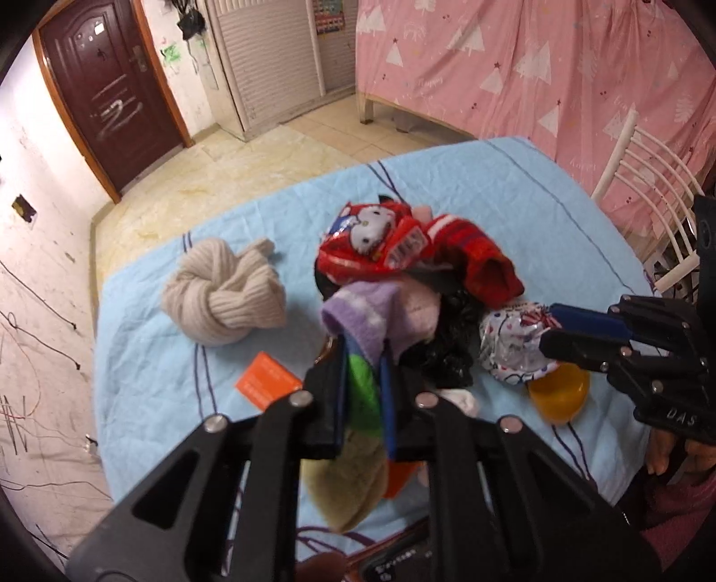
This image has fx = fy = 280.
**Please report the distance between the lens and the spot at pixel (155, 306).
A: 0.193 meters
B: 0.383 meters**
A

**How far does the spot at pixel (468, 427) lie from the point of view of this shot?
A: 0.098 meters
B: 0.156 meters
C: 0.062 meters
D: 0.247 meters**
C

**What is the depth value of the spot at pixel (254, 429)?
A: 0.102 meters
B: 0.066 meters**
B

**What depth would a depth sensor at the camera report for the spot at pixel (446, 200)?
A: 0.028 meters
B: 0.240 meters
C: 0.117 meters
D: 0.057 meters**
B

